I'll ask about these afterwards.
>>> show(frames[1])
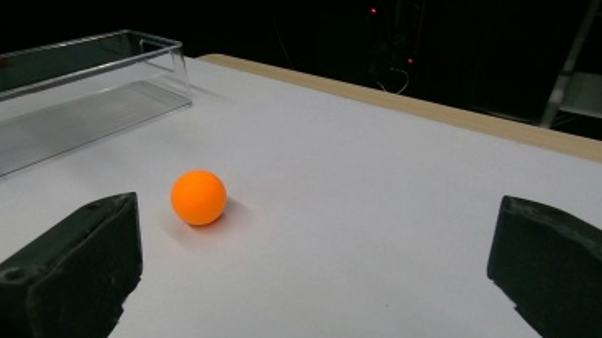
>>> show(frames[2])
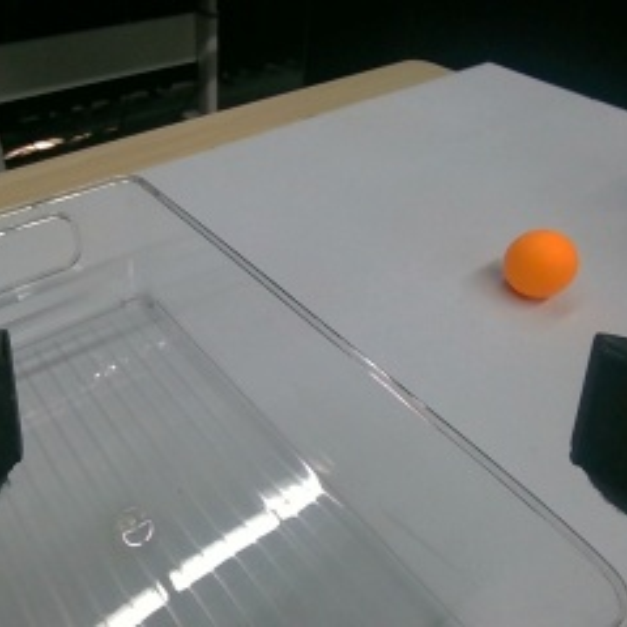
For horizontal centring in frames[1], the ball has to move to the right.
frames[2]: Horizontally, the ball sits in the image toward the right.
